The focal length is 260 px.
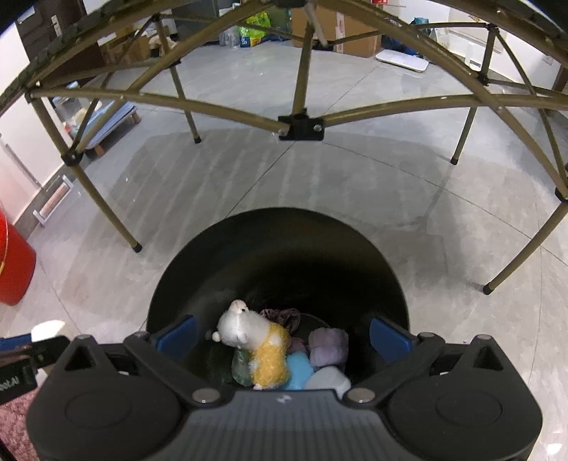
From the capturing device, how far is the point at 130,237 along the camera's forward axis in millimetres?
541

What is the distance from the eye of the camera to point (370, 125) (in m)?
0.764

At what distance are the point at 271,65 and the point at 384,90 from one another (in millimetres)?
637

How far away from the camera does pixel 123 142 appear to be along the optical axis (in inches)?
34.57

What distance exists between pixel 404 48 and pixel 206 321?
1947 mm

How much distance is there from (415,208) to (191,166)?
24.86 inches

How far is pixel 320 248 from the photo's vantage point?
0.930 ft

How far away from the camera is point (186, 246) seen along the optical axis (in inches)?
9.19

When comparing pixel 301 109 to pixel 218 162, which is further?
pixel 218 162

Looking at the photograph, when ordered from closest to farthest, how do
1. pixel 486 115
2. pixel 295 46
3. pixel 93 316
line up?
pixel 93 316
pixel 486 115
pixel 295 46

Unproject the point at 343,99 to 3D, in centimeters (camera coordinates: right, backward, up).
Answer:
(22.3, -86.7, 60.1)

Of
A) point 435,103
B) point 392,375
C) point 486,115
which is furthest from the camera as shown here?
point 486,115

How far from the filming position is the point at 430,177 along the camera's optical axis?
2.070ft

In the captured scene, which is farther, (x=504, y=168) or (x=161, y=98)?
(x=504, y=168)

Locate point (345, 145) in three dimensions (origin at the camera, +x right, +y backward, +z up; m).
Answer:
(0.174, -0.712, 0.325)

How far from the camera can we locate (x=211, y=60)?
1336 millimetres

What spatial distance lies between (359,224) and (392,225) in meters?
0.079

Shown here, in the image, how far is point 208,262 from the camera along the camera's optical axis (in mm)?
268

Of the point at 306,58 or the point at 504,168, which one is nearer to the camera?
the point at 306,58

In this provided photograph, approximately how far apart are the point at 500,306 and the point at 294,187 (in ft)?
1.881

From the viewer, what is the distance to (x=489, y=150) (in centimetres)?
69.4

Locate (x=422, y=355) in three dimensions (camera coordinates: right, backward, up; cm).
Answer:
(4.4, -7.3, -3.2)

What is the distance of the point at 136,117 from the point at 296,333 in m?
1.138
